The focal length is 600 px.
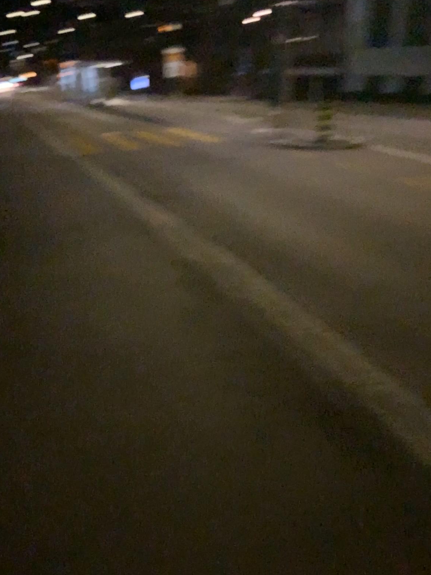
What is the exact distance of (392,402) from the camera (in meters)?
3.13

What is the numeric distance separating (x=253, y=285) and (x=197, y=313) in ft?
2.69

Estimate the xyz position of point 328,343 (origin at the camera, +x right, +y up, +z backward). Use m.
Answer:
(0.73, -0.36, -3.86)

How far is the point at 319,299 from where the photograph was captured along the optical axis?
4.64m

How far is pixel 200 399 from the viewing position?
3011mm

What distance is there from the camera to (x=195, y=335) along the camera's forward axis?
381 centimetres

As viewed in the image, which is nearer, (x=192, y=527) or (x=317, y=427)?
(x=192, y=527)

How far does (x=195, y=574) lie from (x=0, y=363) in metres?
1.84

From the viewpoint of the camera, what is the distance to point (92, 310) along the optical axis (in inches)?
162

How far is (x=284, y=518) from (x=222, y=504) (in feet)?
0.76

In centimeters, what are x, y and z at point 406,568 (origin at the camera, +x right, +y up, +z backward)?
(63, -93, -199)

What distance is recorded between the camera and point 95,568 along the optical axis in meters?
1.92

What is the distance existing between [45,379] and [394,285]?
3.07m

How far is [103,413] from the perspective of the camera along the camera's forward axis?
111 inches

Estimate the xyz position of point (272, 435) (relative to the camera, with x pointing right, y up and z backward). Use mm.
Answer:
(260, -671, -2714)

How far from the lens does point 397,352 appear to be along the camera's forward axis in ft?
12.7

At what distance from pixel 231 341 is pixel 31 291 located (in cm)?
163

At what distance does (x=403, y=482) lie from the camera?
244 cm

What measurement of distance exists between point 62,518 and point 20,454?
454 millimetres
